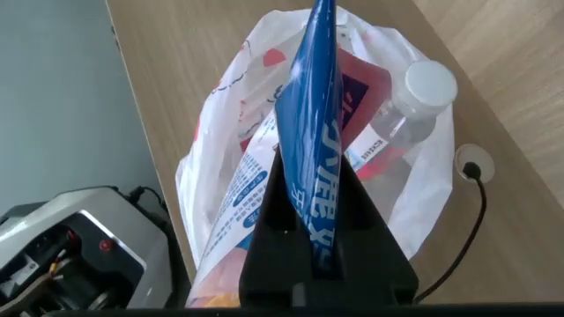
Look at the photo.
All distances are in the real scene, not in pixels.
**Can you measure point (366, 113) to point (368, 87)? Tell me briefly.**
Between point (366, 113) and point (368, 87), the distance is 0.4 inches.

**How far does point (366, 113) lie from the point of view of this shot? Tell me briefly.**
Along the camera's viewing axis, point (366, 113) is 4.9 inches out.

**Need depth of point (302, 159) from the camera. Tell me briefly.**
In camera coordinates, point (302, 159) has a depth of 3.5 inches.

**Point (368, 87): less than 6 inches from camera?**
Yes

**What's the depth to point (330, 77)? Tell me briefly.**
Point (330, 77) sits 3.5 inches from the camera.

**What is the depth value of point (237, 239)? Tell me briefly.**
Measured from the camera, point (237, 239) is 4.8 inches away.

**How far does point (329, 104) lie from the point of view of this shot? Tell me briefly.**
The distance between the lens and point (329, 104) is 3.5 inches.

**What's the camera's distance to point (324, 104)? Tell me briefly.**
Point (324, 104) appears at a camera distance of 3.5 inches.

